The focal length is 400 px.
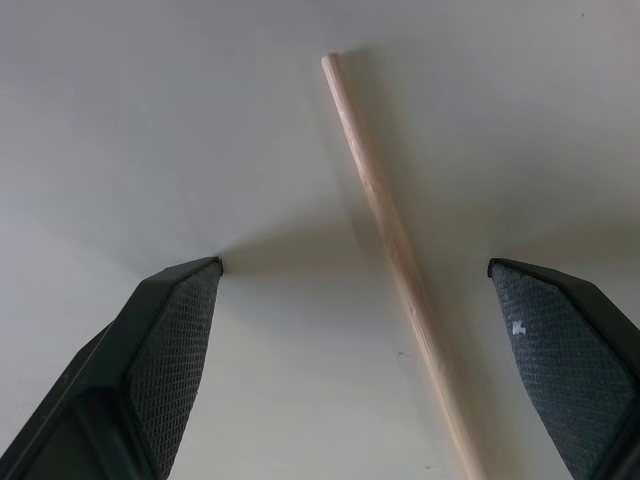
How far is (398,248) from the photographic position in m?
0.102

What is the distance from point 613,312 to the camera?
68mm

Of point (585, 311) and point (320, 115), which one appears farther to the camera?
point (320, 115)

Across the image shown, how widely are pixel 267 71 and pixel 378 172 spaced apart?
36 millimetres

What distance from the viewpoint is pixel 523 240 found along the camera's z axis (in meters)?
0.102

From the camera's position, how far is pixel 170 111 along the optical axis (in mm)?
94

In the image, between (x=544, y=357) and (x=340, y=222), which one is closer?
(x=544, y=357)

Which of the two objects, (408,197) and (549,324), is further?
(408,197)

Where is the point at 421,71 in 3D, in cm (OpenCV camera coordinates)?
(2.3, -3.9, 9.2)

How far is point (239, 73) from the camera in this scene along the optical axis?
0.093 m

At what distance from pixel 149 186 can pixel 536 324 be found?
0.094 meters

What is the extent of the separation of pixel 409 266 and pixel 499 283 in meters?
0.022

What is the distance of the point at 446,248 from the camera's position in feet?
0.334

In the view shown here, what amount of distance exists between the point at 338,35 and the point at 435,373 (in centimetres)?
9.1

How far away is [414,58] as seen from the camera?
9.2 cm

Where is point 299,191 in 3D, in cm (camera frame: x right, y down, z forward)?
(-0.5, -1.2, 9.9)

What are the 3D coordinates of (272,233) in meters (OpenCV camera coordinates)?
(-0.012, -0.002, 0.101)

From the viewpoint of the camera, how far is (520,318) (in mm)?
88

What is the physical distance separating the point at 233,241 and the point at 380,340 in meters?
0.048

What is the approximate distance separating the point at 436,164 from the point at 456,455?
0.284 feet

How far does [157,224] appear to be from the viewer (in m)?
0.100
